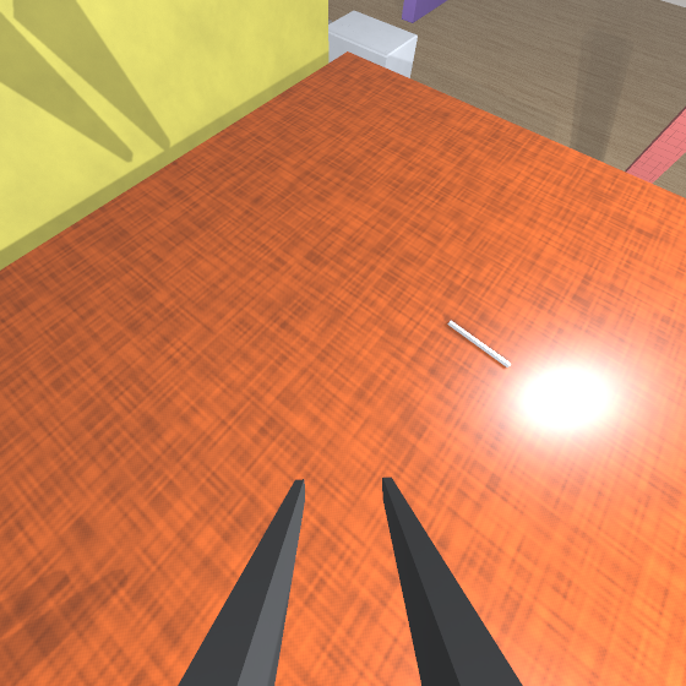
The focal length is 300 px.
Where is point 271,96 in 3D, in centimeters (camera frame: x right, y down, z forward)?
(-12.6, -43.5, 53.6)

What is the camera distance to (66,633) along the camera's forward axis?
8.34 inches

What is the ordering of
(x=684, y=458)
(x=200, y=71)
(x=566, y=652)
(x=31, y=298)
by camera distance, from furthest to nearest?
1. (x=200, y=71)
2. (x=31, y=298)
3. (x=684, y=458)
4. (x=566, y=652)

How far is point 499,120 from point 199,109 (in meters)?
0.456

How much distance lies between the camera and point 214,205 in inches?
15.06

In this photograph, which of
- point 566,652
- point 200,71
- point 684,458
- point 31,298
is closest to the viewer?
point 566,652

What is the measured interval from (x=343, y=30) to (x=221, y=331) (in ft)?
4.381

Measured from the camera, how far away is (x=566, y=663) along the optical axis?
0.694 feet

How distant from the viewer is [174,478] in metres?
0.254

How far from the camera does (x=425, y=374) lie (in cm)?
29.7

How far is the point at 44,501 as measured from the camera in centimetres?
24.4

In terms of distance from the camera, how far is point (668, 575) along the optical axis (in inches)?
9.21

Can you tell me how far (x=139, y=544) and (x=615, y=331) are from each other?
483mm

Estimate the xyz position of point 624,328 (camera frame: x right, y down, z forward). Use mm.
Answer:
(298, -15, 323)

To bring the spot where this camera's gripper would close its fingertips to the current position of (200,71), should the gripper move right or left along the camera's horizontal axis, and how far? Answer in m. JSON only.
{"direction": "left", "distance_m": 0.200}

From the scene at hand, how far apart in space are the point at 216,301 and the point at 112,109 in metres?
0.289

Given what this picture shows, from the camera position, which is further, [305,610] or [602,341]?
[602,341]

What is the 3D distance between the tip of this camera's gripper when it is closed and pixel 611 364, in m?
0.326

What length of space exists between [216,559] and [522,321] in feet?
1.165

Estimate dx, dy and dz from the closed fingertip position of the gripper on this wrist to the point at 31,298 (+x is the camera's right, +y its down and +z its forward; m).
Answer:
(-0.329, -0.107, 0.195)

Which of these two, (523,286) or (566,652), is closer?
(566,652)

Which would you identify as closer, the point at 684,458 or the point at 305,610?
the point at 305,610

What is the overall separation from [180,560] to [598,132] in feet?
8.897

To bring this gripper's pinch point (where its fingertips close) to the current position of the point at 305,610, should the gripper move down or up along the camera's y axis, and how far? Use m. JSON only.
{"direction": "down", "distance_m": 0.133}

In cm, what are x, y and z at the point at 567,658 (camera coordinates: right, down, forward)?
(15.7, 22.0, 21.3)

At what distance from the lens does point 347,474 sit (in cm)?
25.8

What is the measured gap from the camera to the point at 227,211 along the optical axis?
37.9 cm
